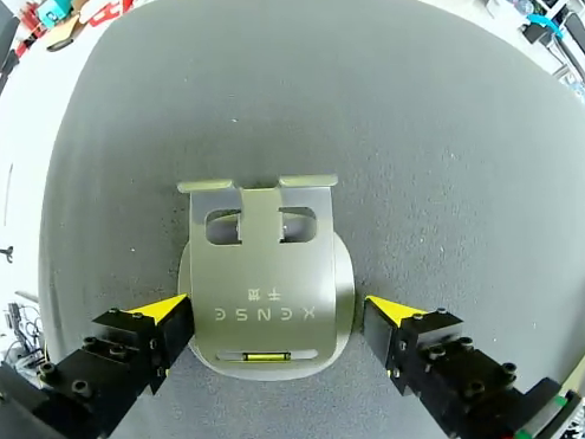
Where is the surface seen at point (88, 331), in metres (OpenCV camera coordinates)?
(-0.121, 0.070, 0.101)

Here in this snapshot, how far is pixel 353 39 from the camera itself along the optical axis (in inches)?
5.21

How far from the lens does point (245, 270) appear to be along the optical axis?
95 millimetres

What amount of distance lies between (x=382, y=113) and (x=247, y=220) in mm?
96

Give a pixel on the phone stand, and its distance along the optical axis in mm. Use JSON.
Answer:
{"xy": [260, 275], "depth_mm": 95}

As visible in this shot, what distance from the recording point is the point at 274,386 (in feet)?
0.348

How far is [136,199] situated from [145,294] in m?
0.050

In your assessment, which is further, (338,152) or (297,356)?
(338,152)

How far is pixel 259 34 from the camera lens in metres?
0.129

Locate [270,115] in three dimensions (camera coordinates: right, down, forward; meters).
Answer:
(-0.011, -0.054, 0.122)

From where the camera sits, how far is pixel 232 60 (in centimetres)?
12.5

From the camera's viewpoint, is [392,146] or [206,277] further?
[392,146]

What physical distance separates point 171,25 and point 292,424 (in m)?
0.274

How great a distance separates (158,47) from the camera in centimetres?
12.5

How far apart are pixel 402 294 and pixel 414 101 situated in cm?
11.3

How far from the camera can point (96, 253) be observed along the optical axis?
0.107 meters

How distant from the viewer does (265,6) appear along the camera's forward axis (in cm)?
13.3
